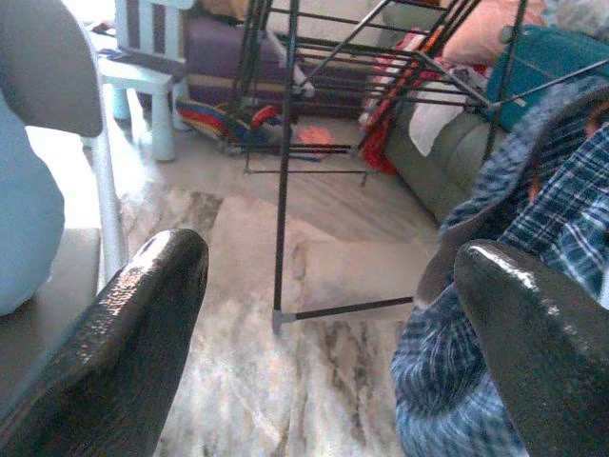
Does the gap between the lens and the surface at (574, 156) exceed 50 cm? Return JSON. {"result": false}
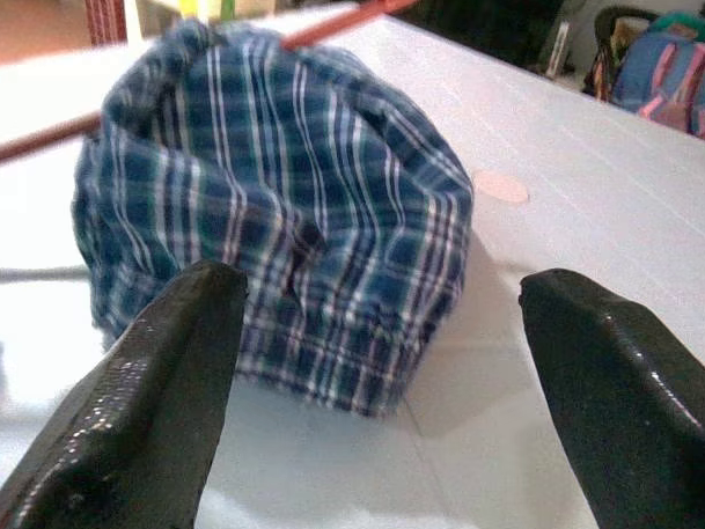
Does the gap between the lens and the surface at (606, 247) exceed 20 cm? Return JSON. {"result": true}
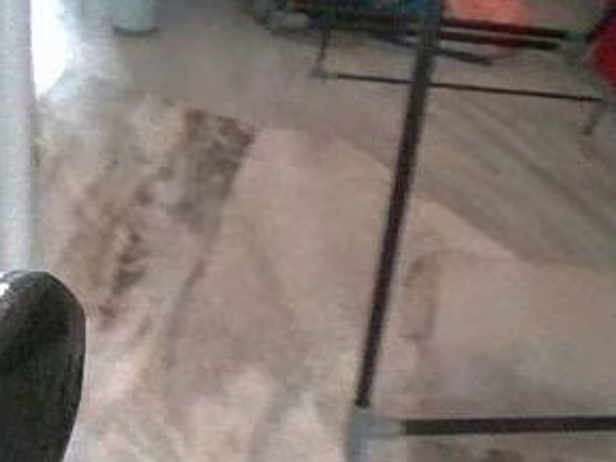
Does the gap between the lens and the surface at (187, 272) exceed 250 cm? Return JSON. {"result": false}
